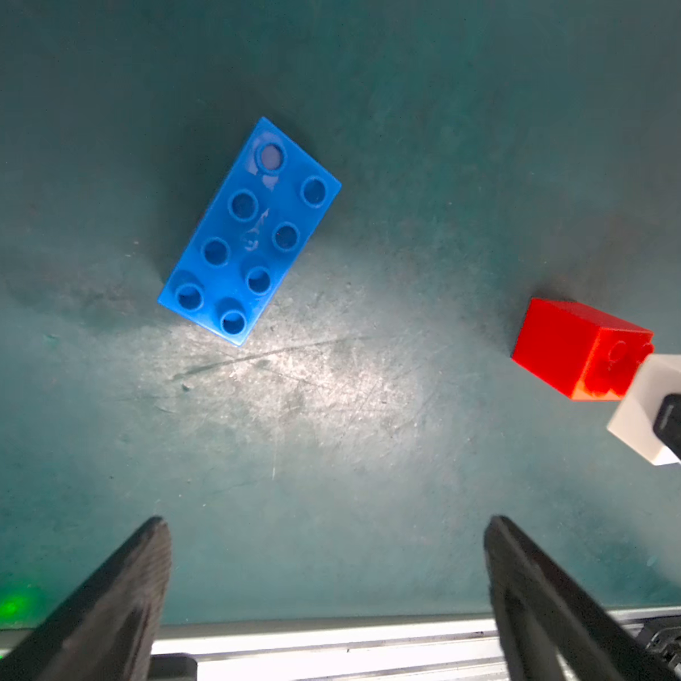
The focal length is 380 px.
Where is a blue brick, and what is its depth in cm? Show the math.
Position in the image: (277, 192)
Edges: (199, 324), (302, 150)
Apparent size = √((302 − 199)² + (324 − 150)²) = 202 px
Real size ≈ 6.1 cm
Distance from the camera = focal length × real size ÷ apparent size = 380 × 6.1 ÷ 202 = 11.5 cm
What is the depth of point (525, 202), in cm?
16.4
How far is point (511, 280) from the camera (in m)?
0.175
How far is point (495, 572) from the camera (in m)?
0.092
